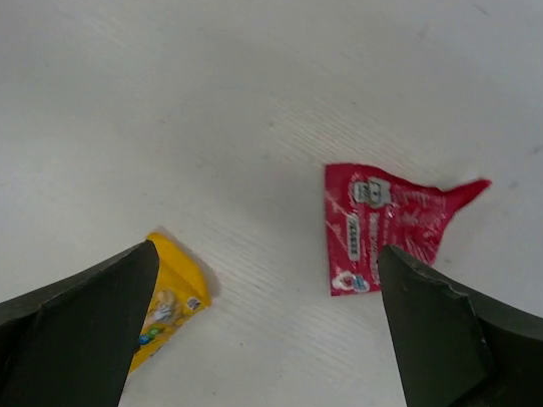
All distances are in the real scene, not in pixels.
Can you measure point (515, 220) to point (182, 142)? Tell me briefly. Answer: Just about 231 millimetres.
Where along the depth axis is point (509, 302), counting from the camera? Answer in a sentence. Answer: The depth is 258 millimetres.
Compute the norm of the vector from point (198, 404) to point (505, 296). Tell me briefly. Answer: Looks like 232 millimetres.
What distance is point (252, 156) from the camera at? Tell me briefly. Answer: Roughly 271 millimetres from the viewpoint.
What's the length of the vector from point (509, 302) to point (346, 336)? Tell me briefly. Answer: Around 113 millimetres.
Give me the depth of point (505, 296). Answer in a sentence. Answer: It's 258 millimetres away.
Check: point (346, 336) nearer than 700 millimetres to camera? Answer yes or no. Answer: yes
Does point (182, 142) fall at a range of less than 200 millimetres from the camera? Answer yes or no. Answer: no
